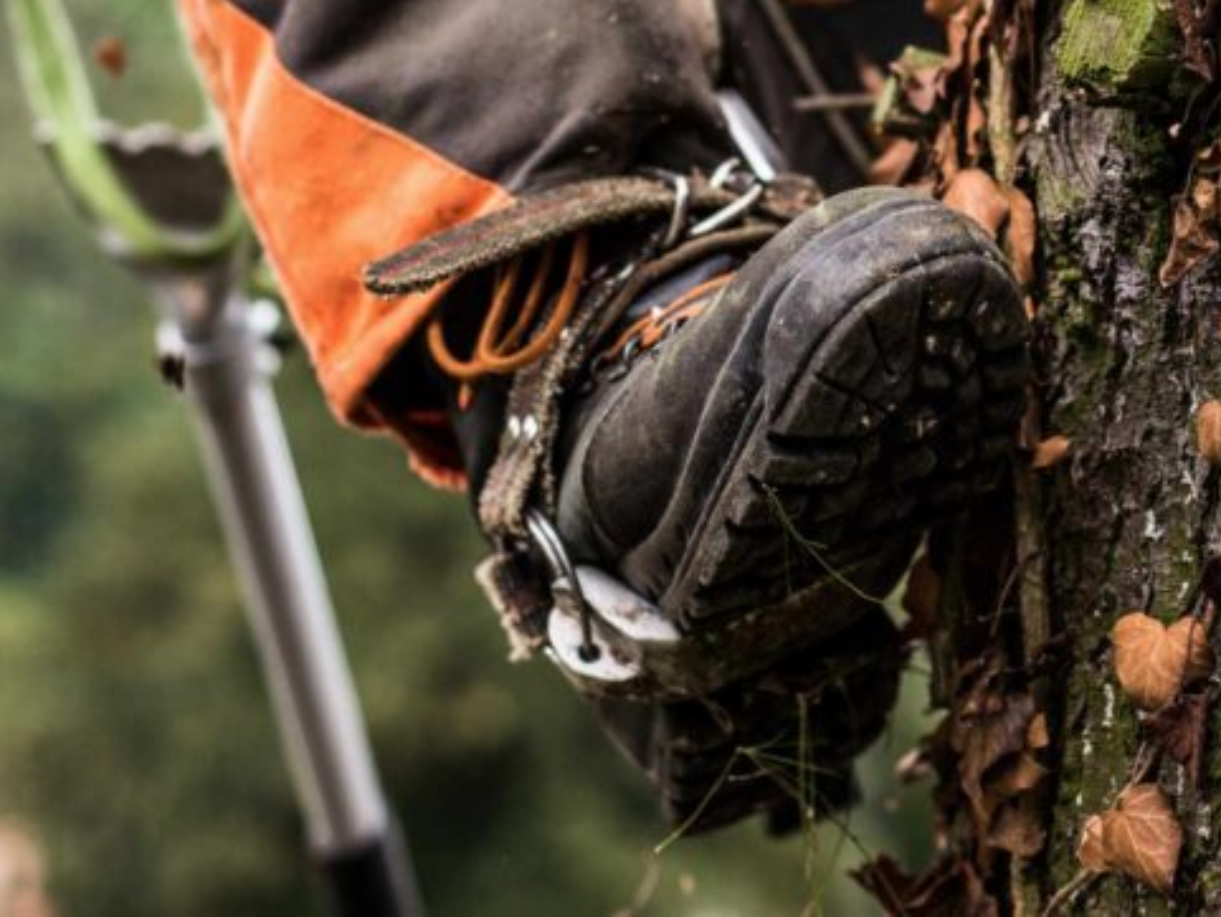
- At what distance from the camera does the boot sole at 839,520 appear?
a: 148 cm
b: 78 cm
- a: 148 cm
